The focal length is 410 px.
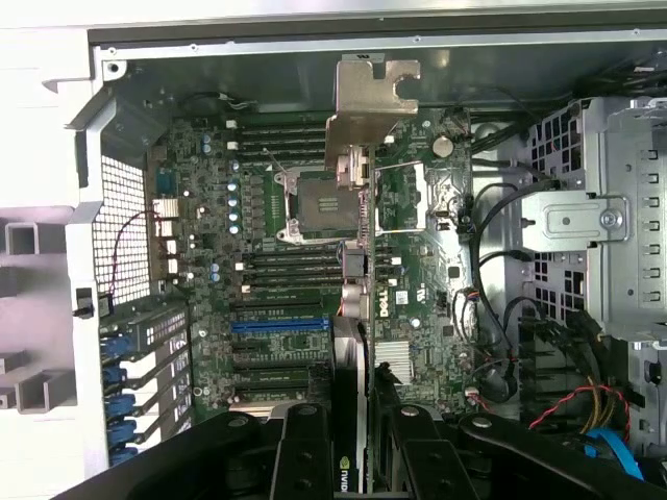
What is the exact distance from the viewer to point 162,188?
388mm

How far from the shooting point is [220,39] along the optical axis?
0.249 metres

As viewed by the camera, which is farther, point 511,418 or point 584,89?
point 511,418

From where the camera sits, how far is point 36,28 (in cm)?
41.5

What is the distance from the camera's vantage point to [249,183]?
0.399 metres

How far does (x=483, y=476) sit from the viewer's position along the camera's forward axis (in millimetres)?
94

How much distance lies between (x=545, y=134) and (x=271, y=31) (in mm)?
274

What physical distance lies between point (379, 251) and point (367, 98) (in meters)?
0.288

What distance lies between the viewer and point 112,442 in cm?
27.8

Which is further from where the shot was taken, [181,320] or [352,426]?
[181,320]

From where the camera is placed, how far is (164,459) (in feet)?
0.271

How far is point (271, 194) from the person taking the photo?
400 millimetres

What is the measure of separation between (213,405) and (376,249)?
222 mm

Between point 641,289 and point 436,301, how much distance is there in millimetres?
167

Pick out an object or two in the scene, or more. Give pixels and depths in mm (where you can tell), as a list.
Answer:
- gpu (354,261)
- processor socket (307,199): 399 mm
- drive cage (599,219): 324 mm
- motherboard (262,208): 399 mm

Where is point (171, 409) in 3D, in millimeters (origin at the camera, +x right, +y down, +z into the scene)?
(-140, 135, 355)

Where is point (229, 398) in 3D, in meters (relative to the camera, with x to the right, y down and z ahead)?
(-0.100, 0.140, 0.399)
